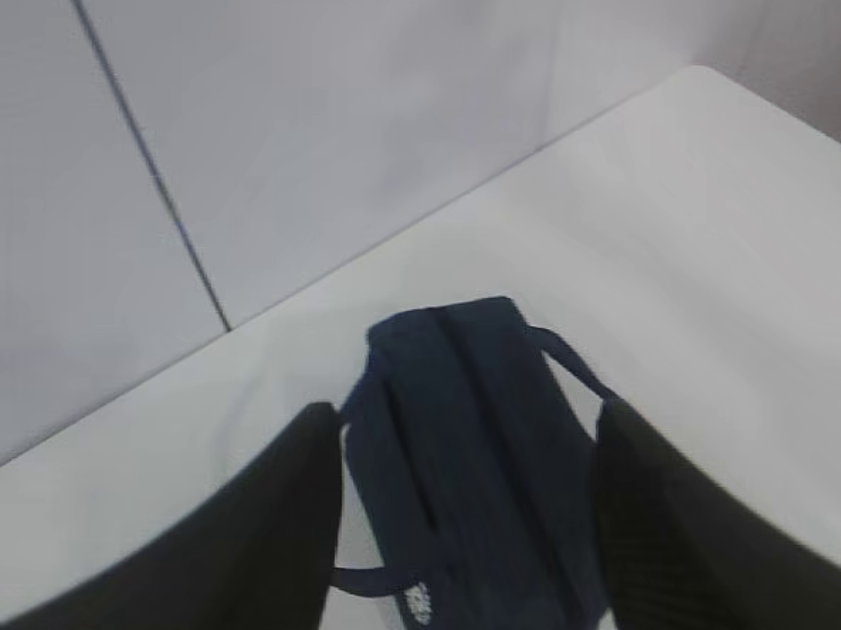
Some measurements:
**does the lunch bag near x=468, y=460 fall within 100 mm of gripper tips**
no

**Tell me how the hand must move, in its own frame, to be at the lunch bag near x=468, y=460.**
right by 4 mm, down by 160 mm and forward by 219 mm

